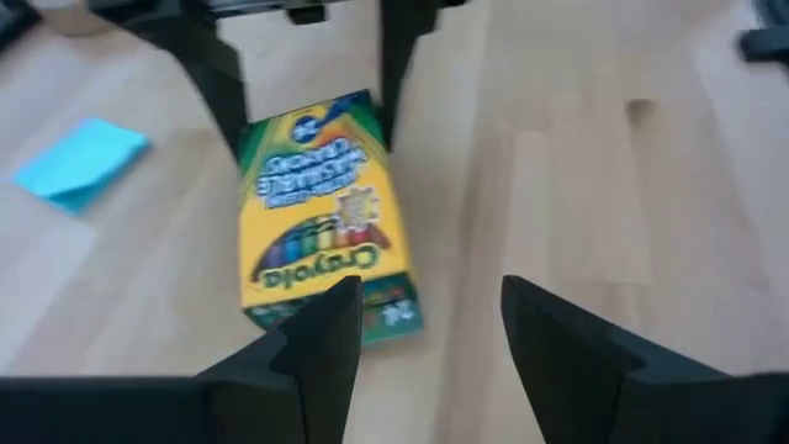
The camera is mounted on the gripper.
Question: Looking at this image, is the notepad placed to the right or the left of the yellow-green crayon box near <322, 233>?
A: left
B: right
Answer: A

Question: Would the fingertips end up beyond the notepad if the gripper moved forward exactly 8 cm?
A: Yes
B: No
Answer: B

